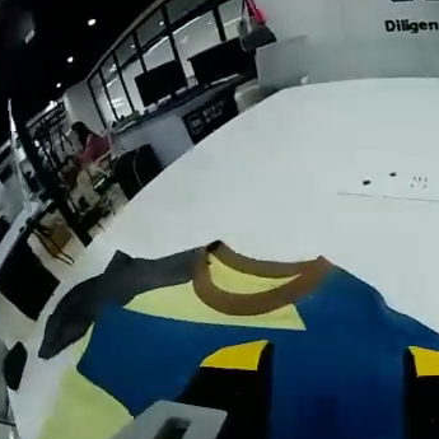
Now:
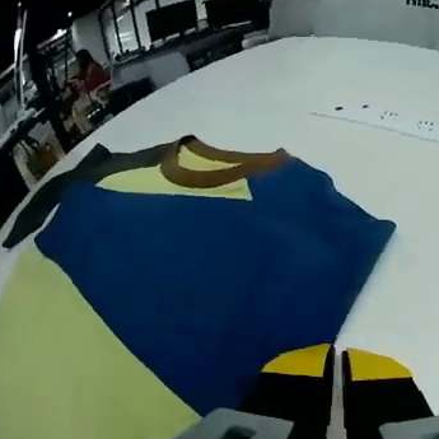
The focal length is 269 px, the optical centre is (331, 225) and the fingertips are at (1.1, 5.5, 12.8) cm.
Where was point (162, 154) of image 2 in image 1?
[190, 266]
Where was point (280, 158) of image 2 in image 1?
[323, 271]
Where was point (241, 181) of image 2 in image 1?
[288, 307]
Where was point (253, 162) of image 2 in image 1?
[296, 278]
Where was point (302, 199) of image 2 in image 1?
[356, 323]
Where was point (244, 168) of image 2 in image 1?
[288, 288]
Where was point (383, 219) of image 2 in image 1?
out of view
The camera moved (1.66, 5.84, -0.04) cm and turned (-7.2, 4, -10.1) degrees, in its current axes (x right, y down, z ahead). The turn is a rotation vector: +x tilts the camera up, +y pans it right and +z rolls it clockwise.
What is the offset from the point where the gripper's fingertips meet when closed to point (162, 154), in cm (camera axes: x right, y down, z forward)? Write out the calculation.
Match in image 1: (190, 266)
Lens distortion: too large to triangulate
Depth by eye ≈ 24.2 cm
Right of the camera ≈ -18.3 cm
Down from the camera ≈ -7.7 cm
Offset = (right, down, depth) − fingertips = (-18.3, -7.7, 24.2) − (1.1, 5.5, 12.8) = (-19.4, -13.2, 11.4) cm
Between the fingers? no
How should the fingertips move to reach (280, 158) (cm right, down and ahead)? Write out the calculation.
Match in image 1: (323, 271)
Lens distortion: small
With the camera's turn undone = (323, 271) rotated by (7.2, -4, 10.1) degrees = (299, 233)
Disparity in y = 233 − 158 = 75 px
Pixels from centre = 233 − 225 = 8 px
Depth = (focal length × move down − pixels from centre × move ahead) / disparity = (269 × 5.84 − 8 × (-0.04)) / 75 = (1570.96 − (-0.32)) / 75 = 1571.28 / 75 = 21.0 cm
Right of the camera ≈ -4.1 cm
Down from the camera ≈ -5.4 cm
Offset = (right, down, depth) − fingertips = (-4.1, -5.4, 21.0) − (1.1, 5.5, 12.8) = (-5.2, -10.9, 8.2) cm
Between the fingers? no
